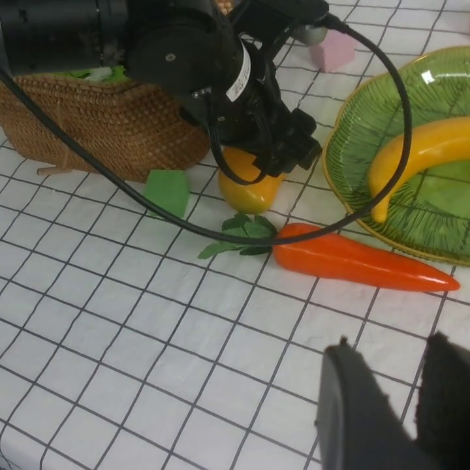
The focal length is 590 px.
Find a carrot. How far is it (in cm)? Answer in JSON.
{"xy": [355, 264], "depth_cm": 48.2}
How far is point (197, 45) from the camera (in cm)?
33.1
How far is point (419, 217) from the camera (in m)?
0.519
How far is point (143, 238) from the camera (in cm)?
59.5
